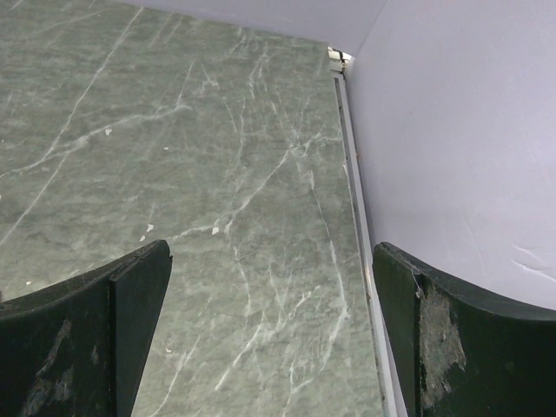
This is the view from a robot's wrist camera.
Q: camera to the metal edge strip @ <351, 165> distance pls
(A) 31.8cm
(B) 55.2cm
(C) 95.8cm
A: B
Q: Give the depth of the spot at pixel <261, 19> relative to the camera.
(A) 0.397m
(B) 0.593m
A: B
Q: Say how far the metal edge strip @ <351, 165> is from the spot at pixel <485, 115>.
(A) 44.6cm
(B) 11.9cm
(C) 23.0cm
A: C
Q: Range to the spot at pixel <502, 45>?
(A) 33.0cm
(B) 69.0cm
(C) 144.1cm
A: A
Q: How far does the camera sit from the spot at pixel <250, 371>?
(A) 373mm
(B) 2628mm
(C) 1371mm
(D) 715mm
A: A
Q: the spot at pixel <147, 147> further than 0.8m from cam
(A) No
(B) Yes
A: A
